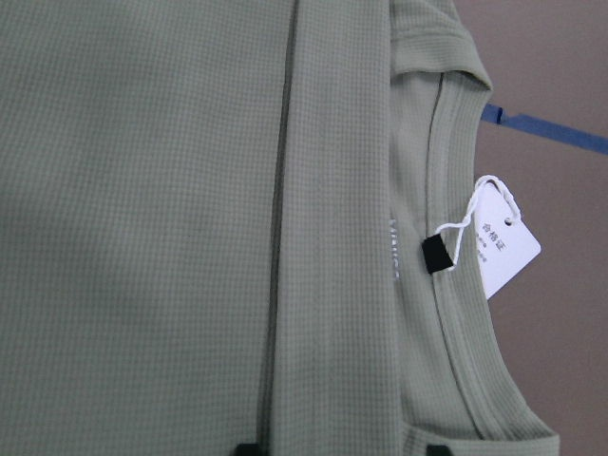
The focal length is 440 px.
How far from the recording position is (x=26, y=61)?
0.16 meters

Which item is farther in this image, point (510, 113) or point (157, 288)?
point (510, 113)

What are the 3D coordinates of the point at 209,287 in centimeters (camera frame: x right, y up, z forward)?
(-3.5, -2.2, 16.0)

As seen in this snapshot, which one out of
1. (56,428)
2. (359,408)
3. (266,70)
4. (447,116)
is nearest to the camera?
(56,428)

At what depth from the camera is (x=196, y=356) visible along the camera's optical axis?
0.505 feet

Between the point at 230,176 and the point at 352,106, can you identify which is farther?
the point at 352,106

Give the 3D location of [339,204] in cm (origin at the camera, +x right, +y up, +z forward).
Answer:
(1.4, 0.9, 18.1)

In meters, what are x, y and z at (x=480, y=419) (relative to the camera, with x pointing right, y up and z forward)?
(0.070, -0.078, 0.176)

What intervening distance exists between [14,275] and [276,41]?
0.14 metres

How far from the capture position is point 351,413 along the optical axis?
6.49 inches

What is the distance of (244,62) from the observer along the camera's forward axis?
184 mm

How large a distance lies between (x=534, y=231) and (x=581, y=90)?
94mm

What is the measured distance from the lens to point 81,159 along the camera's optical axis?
15.7 centimetres

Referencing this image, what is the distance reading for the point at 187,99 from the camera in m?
0.17

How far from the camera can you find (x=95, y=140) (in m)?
0.16

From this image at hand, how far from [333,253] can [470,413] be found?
8.5 centimetres

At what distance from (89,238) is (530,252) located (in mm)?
189

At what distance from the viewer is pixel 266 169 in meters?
0.18

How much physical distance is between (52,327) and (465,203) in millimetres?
172

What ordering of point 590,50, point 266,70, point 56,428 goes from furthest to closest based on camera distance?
point 590,50, point 266,70, point 56,428

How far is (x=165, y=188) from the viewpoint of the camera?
0.16 m

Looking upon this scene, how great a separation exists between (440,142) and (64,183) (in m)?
0.16
